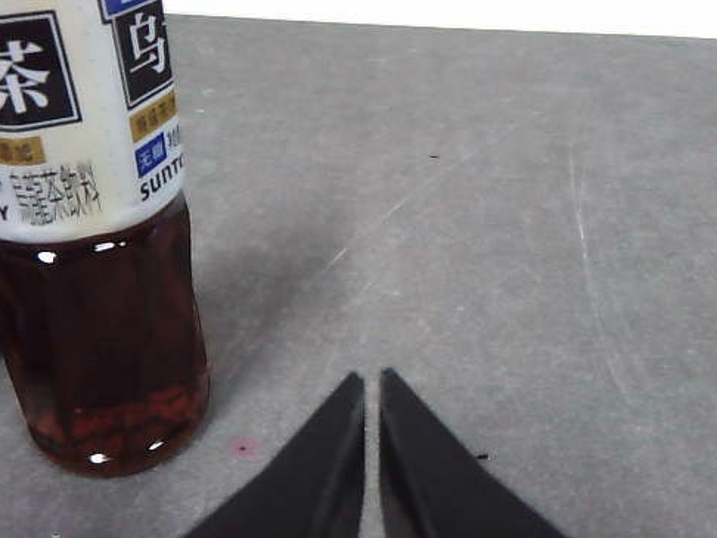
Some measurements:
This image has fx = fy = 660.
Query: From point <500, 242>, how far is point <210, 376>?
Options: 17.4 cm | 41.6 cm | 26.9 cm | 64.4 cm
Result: 17.4 cm
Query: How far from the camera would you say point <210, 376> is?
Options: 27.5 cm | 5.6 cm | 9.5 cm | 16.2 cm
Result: 27.5 cm
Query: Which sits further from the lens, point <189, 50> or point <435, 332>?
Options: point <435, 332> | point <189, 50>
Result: point <189, 50>
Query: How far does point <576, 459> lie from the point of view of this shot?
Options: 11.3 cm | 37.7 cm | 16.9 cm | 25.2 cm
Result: 25.2 cm
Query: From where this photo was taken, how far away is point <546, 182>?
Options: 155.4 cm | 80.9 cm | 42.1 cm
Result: 42.1 cm
